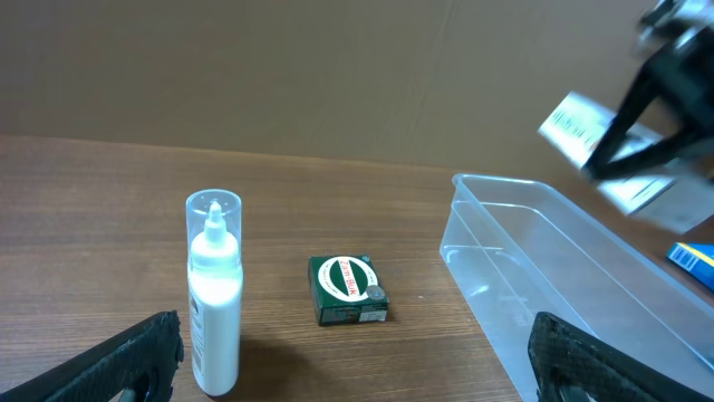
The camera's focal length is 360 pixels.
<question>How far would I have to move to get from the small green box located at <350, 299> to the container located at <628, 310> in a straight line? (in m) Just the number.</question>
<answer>0.256</answer>
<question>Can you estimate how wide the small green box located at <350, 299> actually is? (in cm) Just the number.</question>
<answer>6.1</answer>
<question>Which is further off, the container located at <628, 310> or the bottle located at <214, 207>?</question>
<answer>container</answer>
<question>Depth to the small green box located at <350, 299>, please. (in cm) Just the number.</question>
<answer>31.6</answer>
